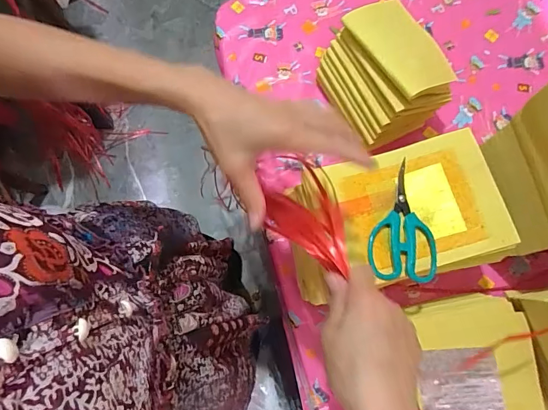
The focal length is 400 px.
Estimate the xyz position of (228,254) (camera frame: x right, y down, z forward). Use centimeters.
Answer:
(-7.7, 8.2, 66.4)

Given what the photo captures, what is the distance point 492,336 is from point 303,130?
40.4 cm

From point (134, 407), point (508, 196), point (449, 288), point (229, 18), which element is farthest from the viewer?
point (229, 18)

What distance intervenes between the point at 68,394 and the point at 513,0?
2.785 ft

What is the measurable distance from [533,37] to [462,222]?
417 millimetres

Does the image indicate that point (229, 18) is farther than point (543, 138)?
Yes

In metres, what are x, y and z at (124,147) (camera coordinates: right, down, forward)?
(-0.541, -0.209, 1.432)

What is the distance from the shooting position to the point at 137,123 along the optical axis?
1.421 meters

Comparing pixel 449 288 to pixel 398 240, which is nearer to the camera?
pixel 398 240

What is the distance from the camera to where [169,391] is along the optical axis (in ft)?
1.000

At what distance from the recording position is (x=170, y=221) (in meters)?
0.632

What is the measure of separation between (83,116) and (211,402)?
119.4 centimetres

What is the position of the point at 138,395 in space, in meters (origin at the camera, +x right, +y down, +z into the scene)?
(-0.089, 0.125, 0.259)

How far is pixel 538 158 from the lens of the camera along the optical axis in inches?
18.77

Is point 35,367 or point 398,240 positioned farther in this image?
point 398,240

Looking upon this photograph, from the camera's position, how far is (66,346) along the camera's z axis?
0.220 meters

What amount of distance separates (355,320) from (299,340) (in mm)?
326

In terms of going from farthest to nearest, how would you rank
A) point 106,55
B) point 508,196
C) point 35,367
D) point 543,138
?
point 508,196 > point 543,138 > point 106,55 > point 35,367

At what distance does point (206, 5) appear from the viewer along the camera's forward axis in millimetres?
1567

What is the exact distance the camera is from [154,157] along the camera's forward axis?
4.645ft

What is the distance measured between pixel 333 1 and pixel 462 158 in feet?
1.234

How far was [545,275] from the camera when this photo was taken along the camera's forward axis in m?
0.619

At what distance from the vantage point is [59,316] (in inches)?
8.67
